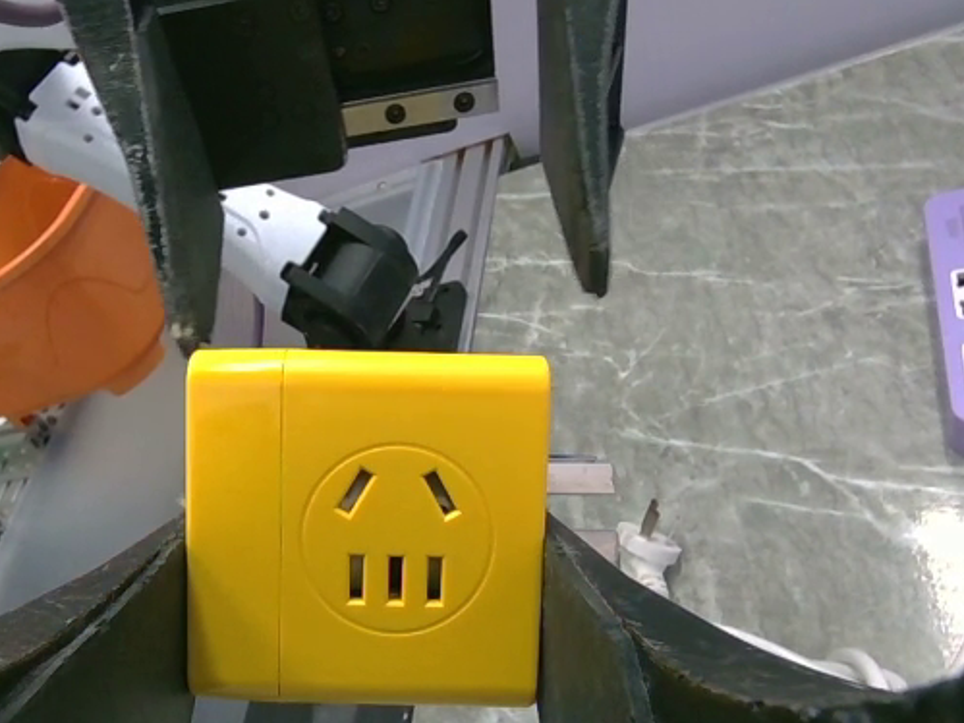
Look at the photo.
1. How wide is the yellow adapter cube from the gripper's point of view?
0.057 metres
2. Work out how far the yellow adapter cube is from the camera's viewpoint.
0.121 metres
